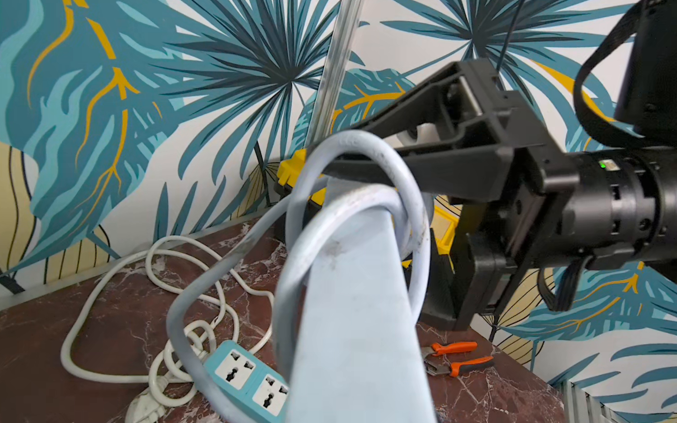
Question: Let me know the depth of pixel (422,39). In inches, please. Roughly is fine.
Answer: 23

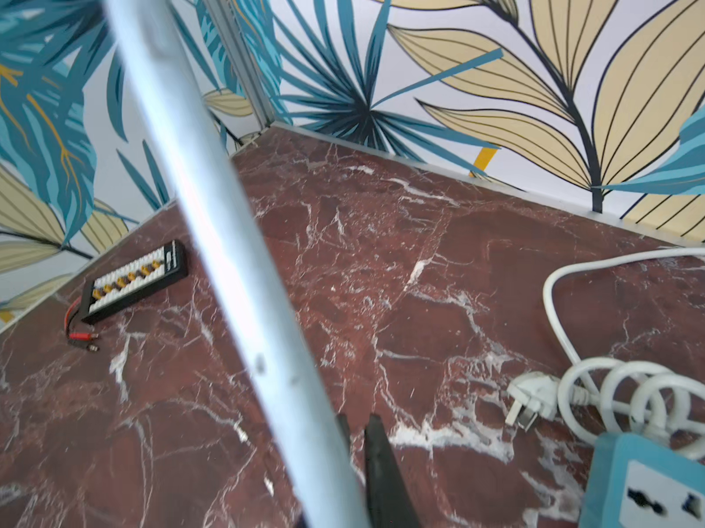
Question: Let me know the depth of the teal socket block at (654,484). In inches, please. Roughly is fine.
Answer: 7

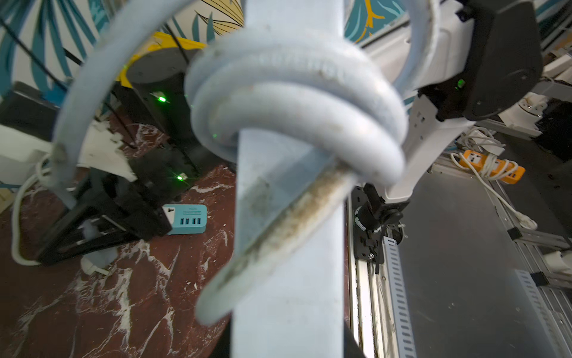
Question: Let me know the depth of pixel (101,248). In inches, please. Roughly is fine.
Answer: 8

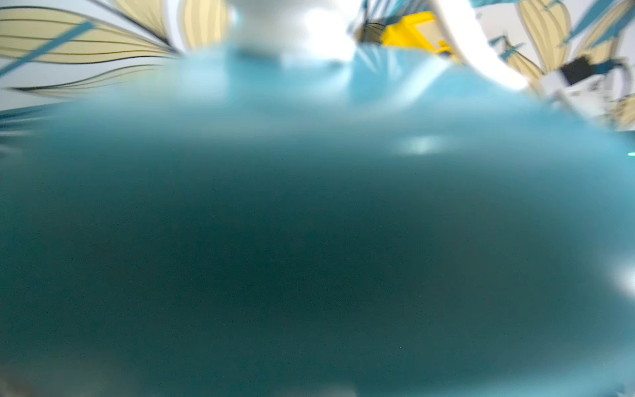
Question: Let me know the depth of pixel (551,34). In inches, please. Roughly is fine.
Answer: 18

